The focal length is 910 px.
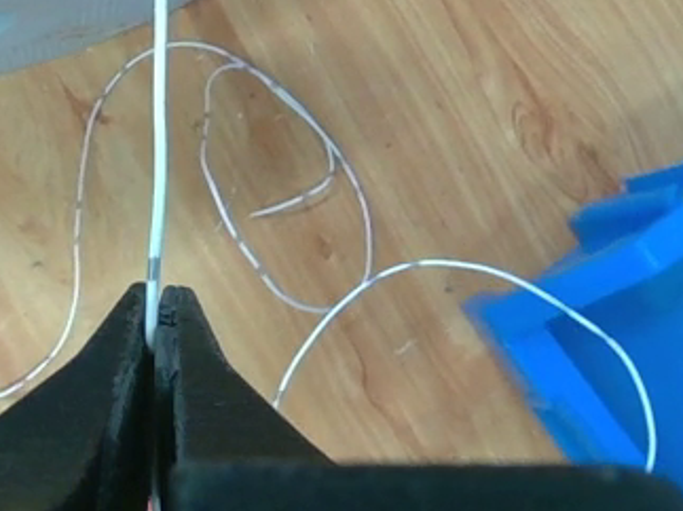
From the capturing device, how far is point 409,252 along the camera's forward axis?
377 mm

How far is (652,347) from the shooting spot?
1.265 ft

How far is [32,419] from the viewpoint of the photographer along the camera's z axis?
0.288 ft

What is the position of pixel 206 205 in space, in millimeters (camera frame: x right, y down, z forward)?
(-56, -20, 368)

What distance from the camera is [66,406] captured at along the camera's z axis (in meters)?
0.091

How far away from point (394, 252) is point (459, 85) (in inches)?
2.91

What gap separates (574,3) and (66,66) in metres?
0.212

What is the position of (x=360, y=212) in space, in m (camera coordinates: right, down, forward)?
(0.006, -0.018, 0.375)

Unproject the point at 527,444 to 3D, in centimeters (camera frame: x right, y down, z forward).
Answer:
(7.1, 7.4, 38.1)

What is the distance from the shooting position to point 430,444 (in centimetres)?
37.6

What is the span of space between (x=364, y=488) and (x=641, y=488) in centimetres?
1.0

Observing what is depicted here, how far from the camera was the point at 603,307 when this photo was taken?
1.256 feet

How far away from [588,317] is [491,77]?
0.104m

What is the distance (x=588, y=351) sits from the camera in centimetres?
38.2

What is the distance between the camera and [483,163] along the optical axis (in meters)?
0.382

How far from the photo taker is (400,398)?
0.375m
